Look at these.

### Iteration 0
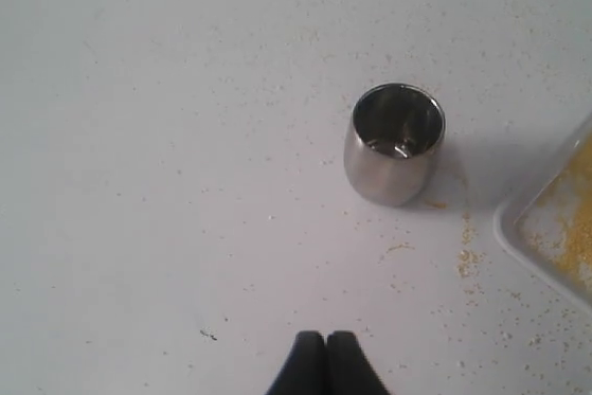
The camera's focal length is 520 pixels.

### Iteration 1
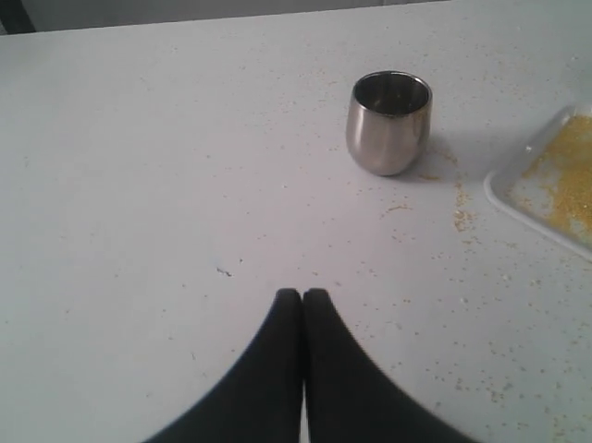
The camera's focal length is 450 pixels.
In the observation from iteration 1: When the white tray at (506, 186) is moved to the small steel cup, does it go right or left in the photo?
left
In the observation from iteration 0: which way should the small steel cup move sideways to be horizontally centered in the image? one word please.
left
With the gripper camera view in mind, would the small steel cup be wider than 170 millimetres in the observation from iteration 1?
no
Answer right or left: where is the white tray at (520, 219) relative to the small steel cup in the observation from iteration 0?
right
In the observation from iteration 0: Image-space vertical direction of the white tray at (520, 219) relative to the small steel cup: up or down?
down
